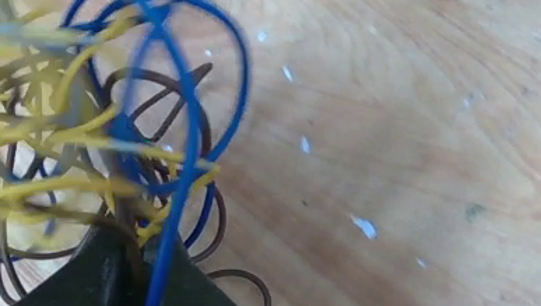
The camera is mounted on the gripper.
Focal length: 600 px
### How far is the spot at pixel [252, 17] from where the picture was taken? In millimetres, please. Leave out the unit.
178

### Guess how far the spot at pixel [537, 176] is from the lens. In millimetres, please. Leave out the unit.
155

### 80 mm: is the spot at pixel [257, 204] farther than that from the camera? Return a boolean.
True

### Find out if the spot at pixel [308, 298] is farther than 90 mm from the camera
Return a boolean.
True

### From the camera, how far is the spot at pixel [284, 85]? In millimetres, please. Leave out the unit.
171

